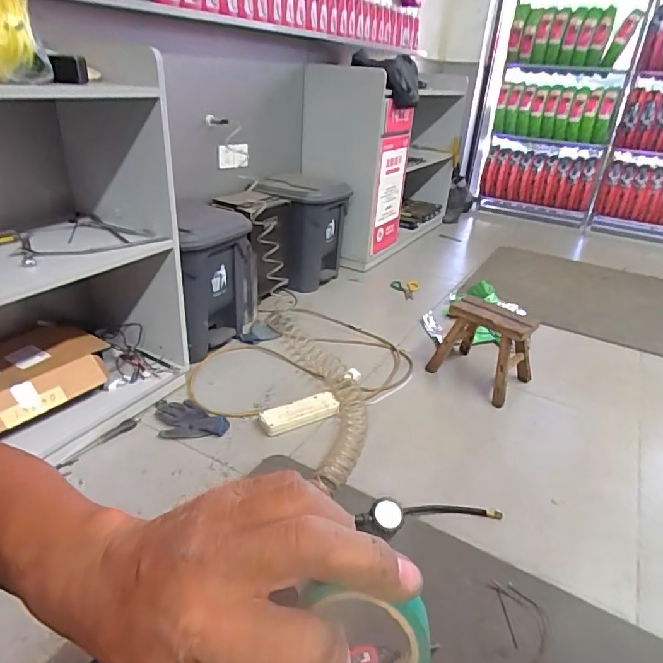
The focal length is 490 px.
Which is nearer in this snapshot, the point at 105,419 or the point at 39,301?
the point at 105,419

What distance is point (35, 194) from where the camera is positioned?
1.495m

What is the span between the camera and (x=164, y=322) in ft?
5.023

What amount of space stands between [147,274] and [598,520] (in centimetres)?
135.5

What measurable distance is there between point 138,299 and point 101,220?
9.95 inches

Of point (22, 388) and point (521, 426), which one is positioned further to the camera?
point (521, 426)

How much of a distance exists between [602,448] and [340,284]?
1.503 m

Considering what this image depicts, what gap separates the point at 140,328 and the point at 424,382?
3.220ft

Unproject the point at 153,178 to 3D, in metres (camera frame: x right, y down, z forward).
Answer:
(-0.492, -0.424, 1.348)

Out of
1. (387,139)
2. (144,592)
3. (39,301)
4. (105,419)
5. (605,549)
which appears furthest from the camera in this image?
(387,139)

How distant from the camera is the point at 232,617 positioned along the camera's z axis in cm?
19.0

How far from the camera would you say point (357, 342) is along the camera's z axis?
1.948 m

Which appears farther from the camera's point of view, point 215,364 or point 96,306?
point 215,364

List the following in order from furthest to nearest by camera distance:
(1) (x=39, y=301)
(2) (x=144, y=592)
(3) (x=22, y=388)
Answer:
(1) (x=39, y=301)
(3) (x=22, y=388)
(2) (x=144, y=592)

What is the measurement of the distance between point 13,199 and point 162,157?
569 mm

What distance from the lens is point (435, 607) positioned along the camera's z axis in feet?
3.121

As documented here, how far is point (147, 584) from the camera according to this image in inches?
8.10

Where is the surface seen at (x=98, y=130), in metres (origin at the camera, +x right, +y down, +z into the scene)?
(-0.635, -0.547, 1.329)

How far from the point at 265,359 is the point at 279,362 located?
59 mm

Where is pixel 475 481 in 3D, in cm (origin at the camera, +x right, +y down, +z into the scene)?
(38.3, 39.8, 129.2)

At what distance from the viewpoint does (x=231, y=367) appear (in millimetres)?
1738

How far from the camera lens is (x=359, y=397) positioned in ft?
5.079

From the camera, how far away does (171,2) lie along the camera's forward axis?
1.508m
